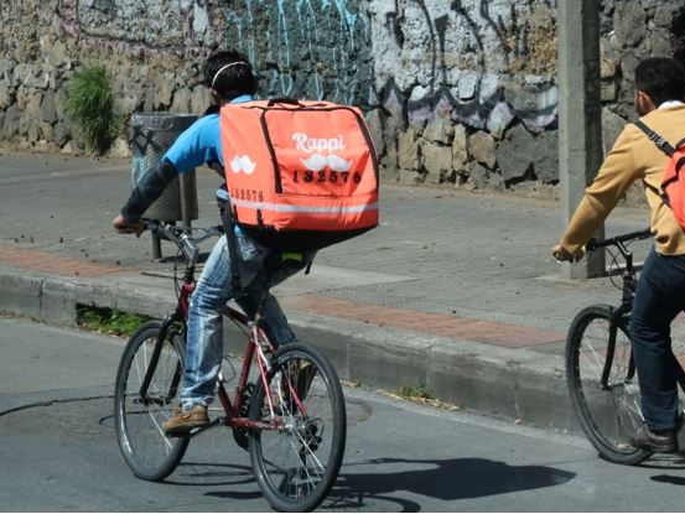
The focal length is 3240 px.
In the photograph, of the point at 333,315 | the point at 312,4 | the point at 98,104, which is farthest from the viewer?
the point at 98,104

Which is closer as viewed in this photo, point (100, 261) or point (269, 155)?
point (269, 155)

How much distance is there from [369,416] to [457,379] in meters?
0.58

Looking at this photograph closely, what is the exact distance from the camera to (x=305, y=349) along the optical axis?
1154cm

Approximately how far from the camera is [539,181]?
97.8ft

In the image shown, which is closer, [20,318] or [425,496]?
[425,496]

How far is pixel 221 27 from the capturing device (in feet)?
123

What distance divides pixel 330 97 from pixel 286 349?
22.7 metres

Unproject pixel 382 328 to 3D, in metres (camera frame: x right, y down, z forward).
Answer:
(0.22, 0.39, 17.62)

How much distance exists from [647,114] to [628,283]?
790mm

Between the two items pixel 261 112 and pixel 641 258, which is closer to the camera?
pixel 261 112

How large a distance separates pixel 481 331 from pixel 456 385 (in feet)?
4.92

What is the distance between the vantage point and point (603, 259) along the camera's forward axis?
21.0 metres

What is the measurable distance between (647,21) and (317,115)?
53.4 ft

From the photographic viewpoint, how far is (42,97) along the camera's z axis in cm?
4361

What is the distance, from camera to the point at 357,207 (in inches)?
459

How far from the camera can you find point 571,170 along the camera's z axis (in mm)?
21134

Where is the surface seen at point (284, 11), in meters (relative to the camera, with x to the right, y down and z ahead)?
(-0.64, -2.68, 35.41)

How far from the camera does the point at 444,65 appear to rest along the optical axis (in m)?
31.5

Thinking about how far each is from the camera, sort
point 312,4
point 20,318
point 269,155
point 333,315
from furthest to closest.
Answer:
point 312,4, point 20,318, point 333,315, point 269,155

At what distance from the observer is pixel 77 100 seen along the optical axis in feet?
134

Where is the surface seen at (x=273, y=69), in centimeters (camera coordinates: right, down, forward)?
(-77, -206, 3578)

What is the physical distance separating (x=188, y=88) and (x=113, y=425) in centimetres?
2323
